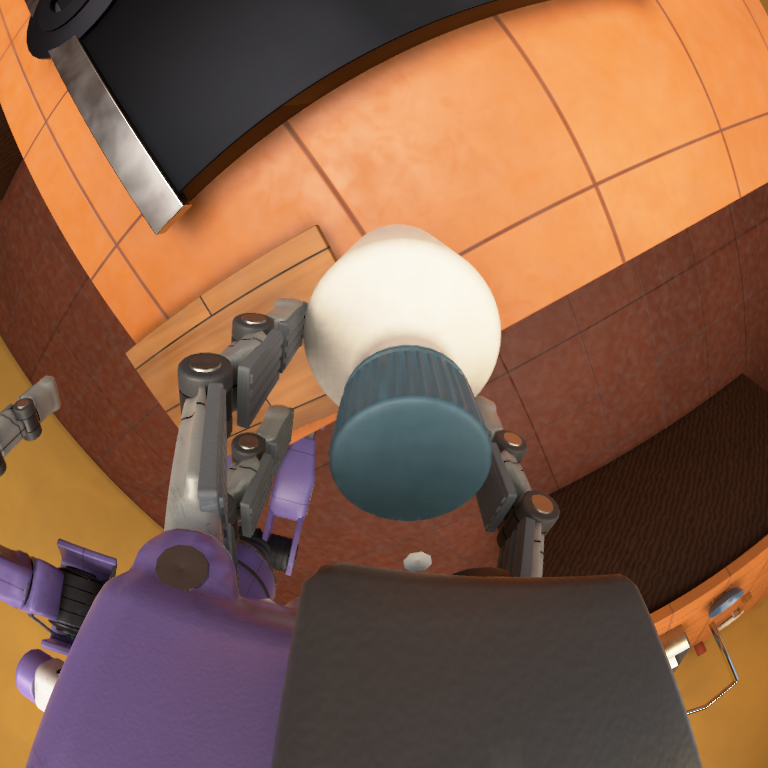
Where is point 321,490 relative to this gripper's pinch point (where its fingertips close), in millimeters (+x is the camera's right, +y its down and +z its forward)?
(-321, 536, 1639)

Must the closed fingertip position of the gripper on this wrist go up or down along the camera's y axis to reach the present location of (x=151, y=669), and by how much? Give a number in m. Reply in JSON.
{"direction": "down", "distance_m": 0.017}

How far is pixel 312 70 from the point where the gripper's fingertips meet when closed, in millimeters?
340

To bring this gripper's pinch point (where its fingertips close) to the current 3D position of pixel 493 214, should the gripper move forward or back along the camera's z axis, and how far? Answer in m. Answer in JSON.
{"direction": "forward", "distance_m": 0.213}

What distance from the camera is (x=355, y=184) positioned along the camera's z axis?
355 millimetres

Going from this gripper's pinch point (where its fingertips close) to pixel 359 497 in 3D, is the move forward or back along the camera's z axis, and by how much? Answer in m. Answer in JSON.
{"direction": "back", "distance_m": 0.069}

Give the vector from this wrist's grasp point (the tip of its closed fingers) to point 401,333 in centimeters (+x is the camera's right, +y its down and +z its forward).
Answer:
(0.7, -2.9, -4.1)

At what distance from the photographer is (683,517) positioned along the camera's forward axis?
3.856 ft

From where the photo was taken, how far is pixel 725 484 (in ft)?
3.658

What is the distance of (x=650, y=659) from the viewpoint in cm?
1.7

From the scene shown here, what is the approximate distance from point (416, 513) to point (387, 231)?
0.147m

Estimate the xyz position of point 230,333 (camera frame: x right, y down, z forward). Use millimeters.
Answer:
(-192, -63, 421)

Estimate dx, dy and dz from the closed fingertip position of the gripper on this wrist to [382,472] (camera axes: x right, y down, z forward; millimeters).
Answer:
(1, 7, -73)

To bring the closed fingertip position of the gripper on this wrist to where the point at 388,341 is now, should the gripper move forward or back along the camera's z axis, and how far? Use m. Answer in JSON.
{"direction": "back", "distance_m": 0.044}

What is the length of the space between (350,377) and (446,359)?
27 mm

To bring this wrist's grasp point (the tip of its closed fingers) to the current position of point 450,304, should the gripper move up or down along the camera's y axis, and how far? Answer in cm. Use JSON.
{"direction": "up", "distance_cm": 4.1}

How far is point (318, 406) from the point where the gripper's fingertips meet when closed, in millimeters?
326

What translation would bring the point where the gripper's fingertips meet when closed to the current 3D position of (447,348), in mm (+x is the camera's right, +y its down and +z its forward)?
(22, -25, -36)

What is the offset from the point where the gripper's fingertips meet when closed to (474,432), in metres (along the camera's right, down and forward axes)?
(0.021, -0.003, -0.078)

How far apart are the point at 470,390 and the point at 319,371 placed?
0.242 feet
